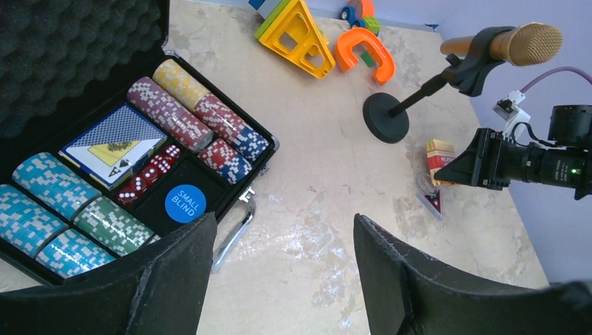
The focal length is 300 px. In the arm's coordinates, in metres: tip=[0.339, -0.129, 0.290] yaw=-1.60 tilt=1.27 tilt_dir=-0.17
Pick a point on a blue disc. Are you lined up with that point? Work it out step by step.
Blue disc: pixel (186, 198)
Going straight down, the gripper lands at: (201, 264)
Offset right in the image: about -0.031 m
Offset up in the image: about 0.079 m
Image right, in the arm's axes = (cos(yaw), sin(yaw)) = (cos(-1.60), sin(-1.60)) = (-0.029, -1.000)
Image up, in the arm's axes = (-sin(yaw), cos(yaw)) = (1.000, -0.029)
Move = offset right * image right + offset up * image up = -0.031 * (-0.029, -1.000) + 0.079 * (1.000, -0.029) = (0.080, 0.029) m
New position = tip + move = (0.339, -0.129) + (0.080, 0.029) = (0.419, -0.100) m
Length of the move = sqrt(0.080^2 + 0.029^2) = 0.085 m
Lined up (within 0.02 m)? 0.085 >= 0.02, so no
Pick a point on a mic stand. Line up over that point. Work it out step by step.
Mic stand: pixel (463, 75)
Going straight down, the gripper lands at: (201, 264)
Offset right in the image: about 0.295 m
Offset up in the image: about 0.252 m
Image right, in the arm's axes = (cos(yaw), sin(yaw)) = (cos(-1.60), sin(-1.60)) = (-0.029, -1.000)
Image up, in the arm's axes = (-sin(yaw), cos(yaw)) = (1.000, -0.029)
Move = offset right * image right + offset up * image up = 0.295 * (-0.029, -1.000) + 0.252 * (1.000, -0.029) = (0.243, -0.302) m
New position = tip + move = (0.339, -0.129) + (0.243, -0.302) = (0.582, -0.431) m
Length of the move = sqrt(0.243^2 + (-0.302)^2) = 0.388 m
Lined up before moving (within 0.02 m)? 0.388 >= 0.02, so no
